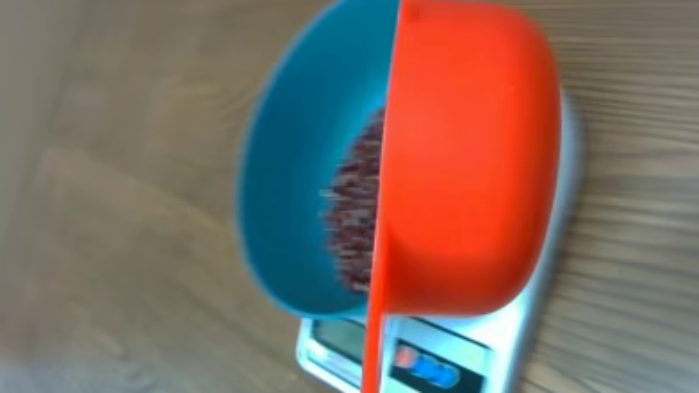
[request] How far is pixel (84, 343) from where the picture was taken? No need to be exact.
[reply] 65cm
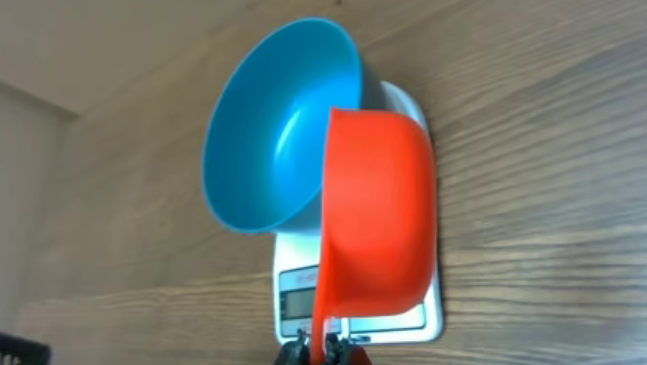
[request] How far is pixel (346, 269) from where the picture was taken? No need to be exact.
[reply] 9cm
